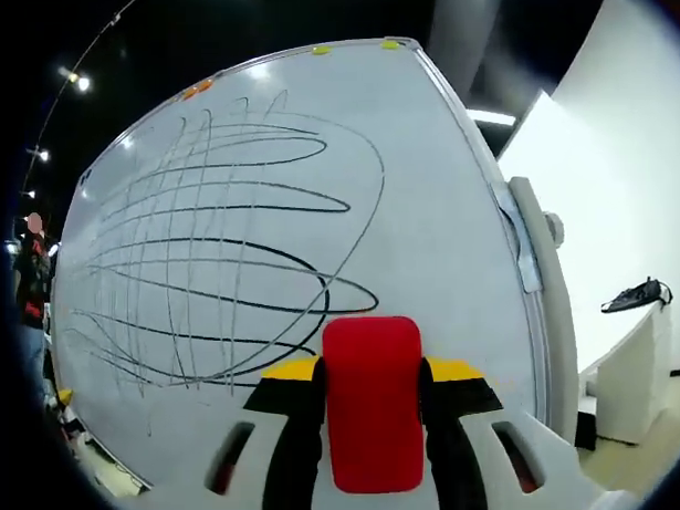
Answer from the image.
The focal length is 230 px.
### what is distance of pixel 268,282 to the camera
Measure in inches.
5 in.

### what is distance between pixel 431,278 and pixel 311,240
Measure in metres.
0.08 m.

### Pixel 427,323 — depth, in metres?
0.12 m.

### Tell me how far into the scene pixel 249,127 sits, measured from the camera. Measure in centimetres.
20 cm.

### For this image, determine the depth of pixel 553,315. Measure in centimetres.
11 cm.

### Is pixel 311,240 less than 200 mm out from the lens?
Yes.

